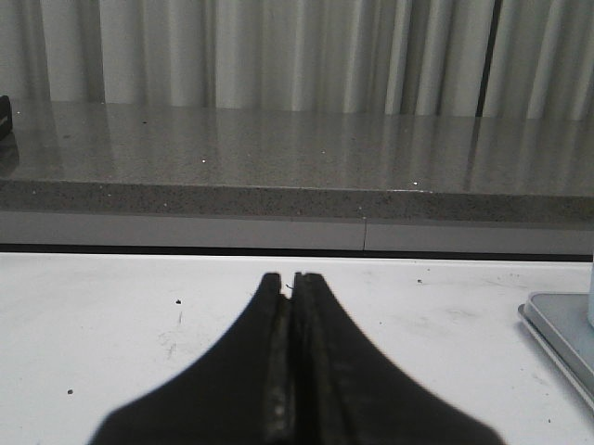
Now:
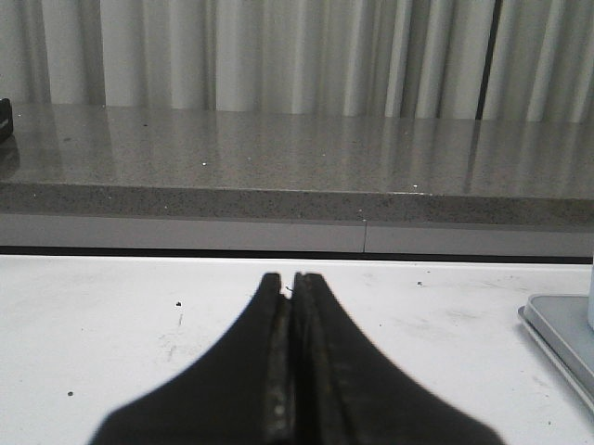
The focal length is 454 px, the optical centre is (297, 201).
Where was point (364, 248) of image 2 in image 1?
[364, 246]
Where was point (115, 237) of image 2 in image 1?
[115, 235]
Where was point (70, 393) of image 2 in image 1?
[69, 391]
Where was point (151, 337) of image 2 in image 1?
[151, 335]
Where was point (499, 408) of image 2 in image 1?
[499, 405]
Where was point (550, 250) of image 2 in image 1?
[550, 248]
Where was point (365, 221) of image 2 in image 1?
[365, 218]
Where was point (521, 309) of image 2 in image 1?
[521, 307]
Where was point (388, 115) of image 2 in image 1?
[388, 112]
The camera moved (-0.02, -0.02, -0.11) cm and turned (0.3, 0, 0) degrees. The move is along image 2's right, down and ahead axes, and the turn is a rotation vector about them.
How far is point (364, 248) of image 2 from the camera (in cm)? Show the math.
In image 1: (364, 246)
Lens distortion: small
Corrected for the turn = (364, 246) rotated by (-0.3, 0, 0) degrees = (364, 248)
Parallax in x = 364 - 364 = 0 px, too small to triangulate
Depth: about 60.8 cm
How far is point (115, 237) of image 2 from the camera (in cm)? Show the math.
In image 1: (115, 235)
Lens distortion: small
Corrected for the turn = (115, 235) rotated by (-0.3, 0, 0) degrees = (115, 237)
Parallax in x = 115 - 115 = 0 px, too small to triangulate
Depth: about 59.0 cm
